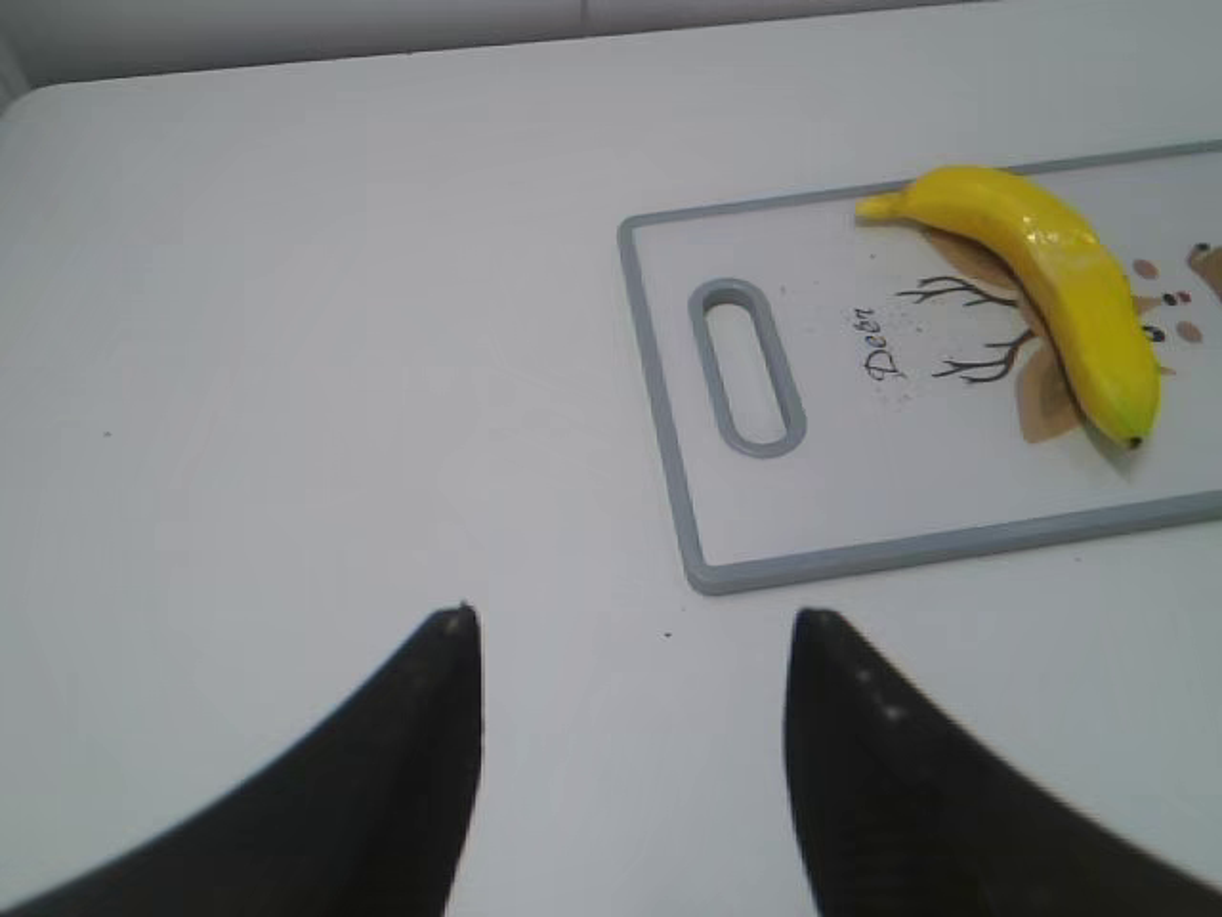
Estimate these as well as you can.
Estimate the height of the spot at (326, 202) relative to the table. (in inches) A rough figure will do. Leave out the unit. 0
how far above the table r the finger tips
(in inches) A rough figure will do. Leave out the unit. 9
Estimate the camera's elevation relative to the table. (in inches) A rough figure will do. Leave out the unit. 14
